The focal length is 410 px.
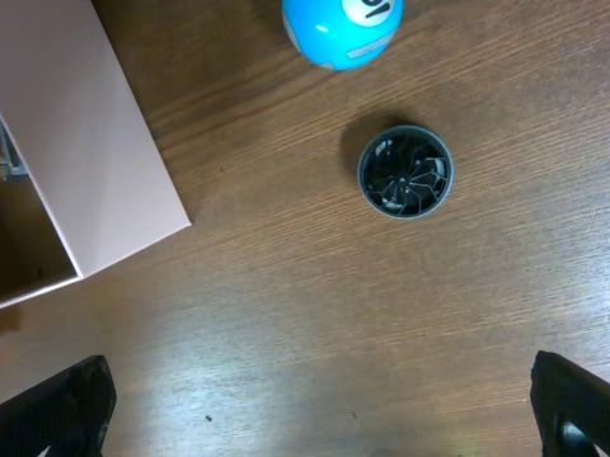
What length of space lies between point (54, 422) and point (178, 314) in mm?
275

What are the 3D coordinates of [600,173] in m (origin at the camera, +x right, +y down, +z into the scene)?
(0.163, -0.031, 0.223)

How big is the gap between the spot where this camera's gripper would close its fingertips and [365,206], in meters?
0.185

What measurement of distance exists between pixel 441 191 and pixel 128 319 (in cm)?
28.4

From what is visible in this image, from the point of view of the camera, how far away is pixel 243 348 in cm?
33.4

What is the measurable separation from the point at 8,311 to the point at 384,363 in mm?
367

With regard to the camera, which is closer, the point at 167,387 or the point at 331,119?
the point at 331,119

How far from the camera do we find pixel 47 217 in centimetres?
35.3

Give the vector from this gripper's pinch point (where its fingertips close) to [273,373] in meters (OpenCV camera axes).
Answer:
(-0.026, 0.082, 0.237)

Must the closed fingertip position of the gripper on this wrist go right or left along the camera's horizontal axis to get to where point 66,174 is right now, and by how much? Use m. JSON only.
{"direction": "left", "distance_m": 0.136}

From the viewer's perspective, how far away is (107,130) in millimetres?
267

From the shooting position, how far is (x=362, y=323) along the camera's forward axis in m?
0.295

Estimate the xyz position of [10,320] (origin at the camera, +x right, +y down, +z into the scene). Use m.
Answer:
(-0.292, 0.092, 0.411)

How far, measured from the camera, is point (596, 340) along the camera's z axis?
0.250 m

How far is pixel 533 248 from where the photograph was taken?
24.5 cm

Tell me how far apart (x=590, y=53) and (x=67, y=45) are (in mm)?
302

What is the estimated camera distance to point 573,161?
0.225m

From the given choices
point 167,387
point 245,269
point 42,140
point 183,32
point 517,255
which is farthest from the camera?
point 167,387

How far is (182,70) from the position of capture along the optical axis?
10.95 inches

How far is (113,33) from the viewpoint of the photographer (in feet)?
0.937

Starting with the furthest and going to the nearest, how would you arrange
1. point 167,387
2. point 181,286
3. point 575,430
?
1. point 167,387
2. point 181,286
3. point 575,430

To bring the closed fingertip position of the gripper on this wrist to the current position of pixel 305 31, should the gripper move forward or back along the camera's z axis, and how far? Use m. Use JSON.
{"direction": "forward", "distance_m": 0.103}

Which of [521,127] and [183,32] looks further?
[183,32]

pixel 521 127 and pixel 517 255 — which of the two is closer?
pixel 521 127

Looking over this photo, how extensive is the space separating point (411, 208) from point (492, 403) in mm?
157

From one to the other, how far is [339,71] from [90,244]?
0.581 ft

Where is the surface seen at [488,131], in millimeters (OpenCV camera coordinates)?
(105, -56, 234)
